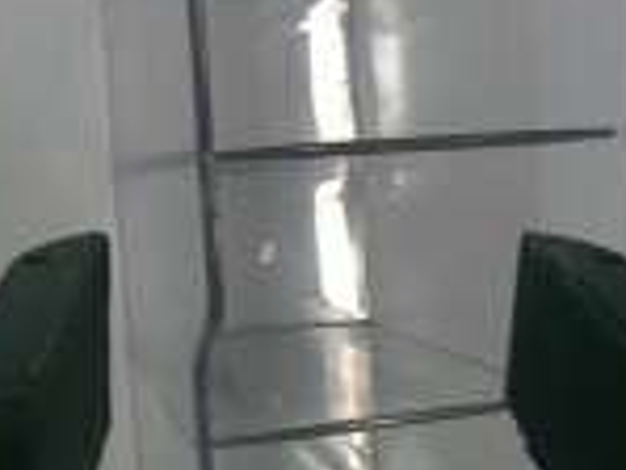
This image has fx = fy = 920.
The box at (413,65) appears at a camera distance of 223 millimetres.
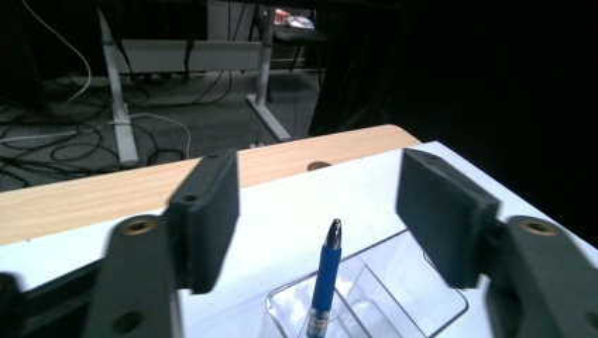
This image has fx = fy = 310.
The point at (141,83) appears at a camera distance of 1845 millimetres.
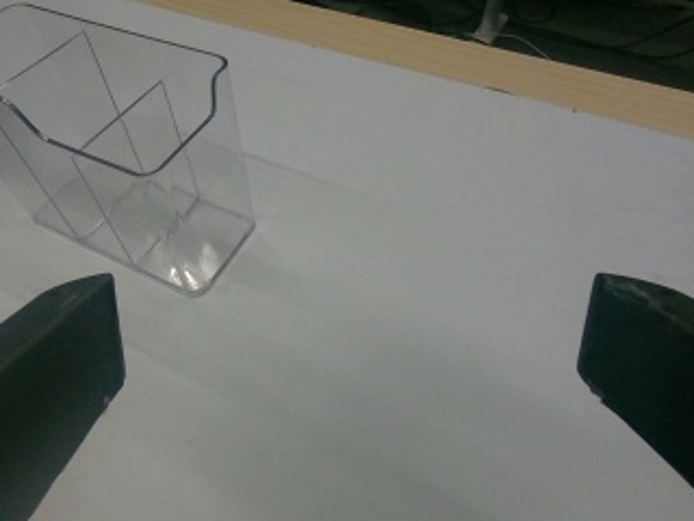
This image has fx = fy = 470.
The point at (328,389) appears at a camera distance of 212 millimetres.
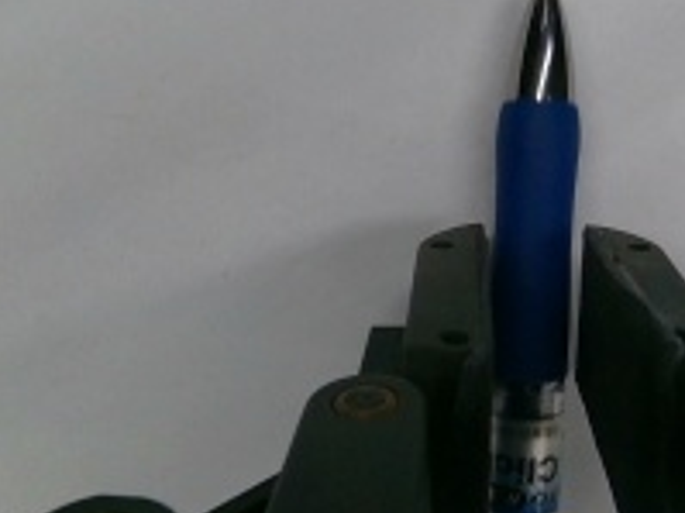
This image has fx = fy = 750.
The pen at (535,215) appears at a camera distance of 89 millimetres.
